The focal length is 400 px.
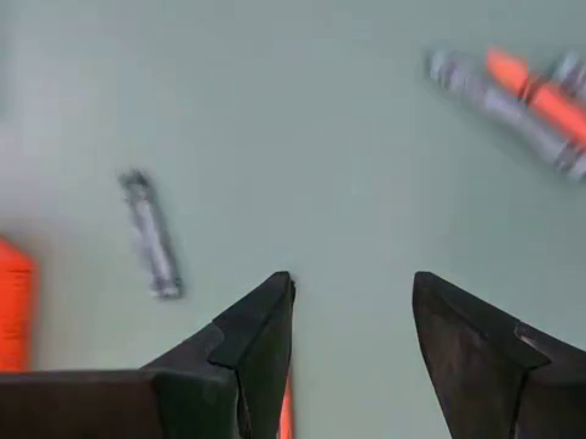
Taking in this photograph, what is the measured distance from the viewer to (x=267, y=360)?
7.5 centimetres

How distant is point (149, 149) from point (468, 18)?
0.689 ft

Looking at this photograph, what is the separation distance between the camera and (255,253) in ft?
0.785

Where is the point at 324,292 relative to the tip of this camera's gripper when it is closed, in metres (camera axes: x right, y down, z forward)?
(0.001, 0.020, 0.110)

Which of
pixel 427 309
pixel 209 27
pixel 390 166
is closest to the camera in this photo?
pixel 427 309

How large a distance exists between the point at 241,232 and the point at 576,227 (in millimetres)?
173

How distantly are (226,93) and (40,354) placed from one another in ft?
1.001

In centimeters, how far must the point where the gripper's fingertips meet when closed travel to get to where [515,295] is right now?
10.4

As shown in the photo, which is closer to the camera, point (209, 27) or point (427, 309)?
point (427, 309)

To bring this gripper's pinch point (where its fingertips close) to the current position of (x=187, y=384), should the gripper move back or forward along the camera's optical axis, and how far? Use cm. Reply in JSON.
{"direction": "back", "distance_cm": 6.6}

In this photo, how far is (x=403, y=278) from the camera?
0.196 meters

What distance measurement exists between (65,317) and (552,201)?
0.369m

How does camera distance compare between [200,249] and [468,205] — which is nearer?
[468,205]

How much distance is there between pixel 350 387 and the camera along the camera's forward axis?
21.6 cm

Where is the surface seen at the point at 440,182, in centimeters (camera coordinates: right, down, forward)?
(6.9, -1.7, 18.2)

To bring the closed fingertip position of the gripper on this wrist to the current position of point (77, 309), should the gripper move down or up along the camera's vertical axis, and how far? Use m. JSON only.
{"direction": "down", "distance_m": 0.054}

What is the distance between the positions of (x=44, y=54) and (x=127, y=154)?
5.03 inches

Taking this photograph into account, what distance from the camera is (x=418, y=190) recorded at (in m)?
0.187

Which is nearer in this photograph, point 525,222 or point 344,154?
point 525,222

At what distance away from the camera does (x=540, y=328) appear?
0.539 feet

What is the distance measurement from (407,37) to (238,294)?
0.564ft

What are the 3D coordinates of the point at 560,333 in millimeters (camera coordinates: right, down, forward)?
(114, 49, 160)

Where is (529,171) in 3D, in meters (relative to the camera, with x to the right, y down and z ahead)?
(0.101, -0.021, 0.162)

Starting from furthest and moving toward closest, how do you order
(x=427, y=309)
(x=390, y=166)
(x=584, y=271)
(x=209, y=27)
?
(x=209, y=27) > (x=390, y=166) > (x=584, y=271) > (x=427, y=309)

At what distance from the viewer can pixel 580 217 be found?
0.155 meters

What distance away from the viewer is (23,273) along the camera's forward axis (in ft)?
1.165

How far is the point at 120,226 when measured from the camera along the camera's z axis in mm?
300
